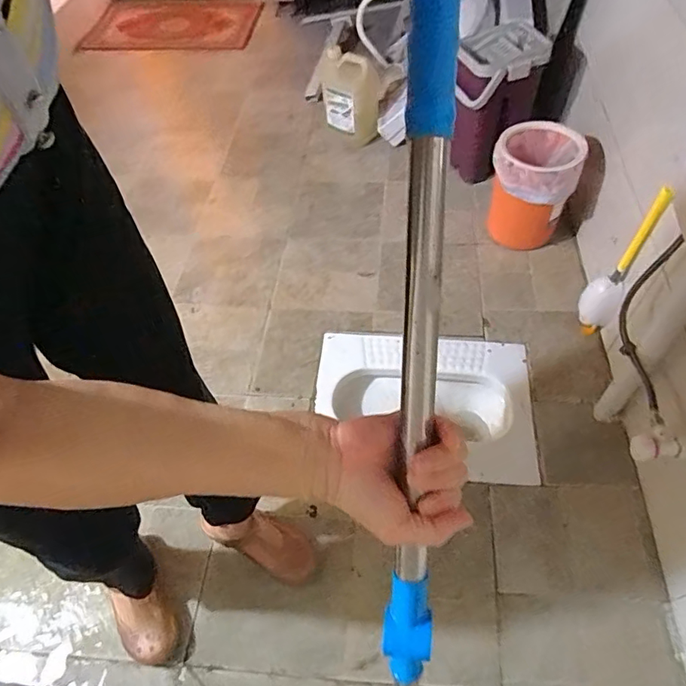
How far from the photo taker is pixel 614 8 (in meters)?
1.334

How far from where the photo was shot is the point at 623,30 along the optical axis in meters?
1.273

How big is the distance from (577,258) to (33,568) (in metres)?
1.576

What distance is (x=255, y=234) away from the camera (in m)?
1.609

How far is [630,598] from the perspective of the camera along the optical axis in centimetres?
88.5

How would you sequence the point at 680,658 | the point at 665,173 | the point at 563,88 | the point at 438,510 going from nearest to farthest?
the point at 438,510 < the point at 680,658 < the point at 665,173 < the point at 563,88

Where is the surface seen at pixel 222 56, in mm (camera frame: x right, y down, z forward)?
(-515, -1229, 2312)

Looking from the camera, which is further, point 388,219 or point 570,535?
point 388,219

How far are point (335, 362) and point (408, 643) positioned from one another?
37.24 inches

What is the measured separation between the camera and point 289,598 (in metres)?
0.945

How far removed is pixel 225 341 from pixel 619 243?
1.020 metres

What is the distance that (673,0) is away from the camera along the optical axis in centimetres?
104.6

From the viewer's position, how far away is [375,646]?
0.864 metres

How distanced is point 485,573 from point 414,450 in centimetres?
74.8

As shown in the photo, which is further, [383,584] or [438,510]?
[383,584]

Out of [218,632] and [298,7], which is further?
[298,7]

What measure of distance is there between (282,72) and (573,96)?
126.4 centimetres

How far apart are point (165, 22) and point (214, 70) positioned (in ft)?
0.895

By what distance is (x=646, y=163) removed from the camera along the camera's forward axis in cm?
108.3

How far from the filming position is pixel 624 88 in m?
1.243

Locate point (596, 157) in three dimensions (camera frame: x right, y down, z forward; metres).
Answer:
(0.695, -0.496, 1.383)

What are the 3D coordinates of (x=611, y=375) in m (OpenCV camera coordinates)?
(0.657, 0.083, 1.183)

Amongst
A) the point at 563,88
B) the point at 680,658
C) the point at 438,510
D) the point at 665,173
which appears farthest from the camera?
the point at 563,88
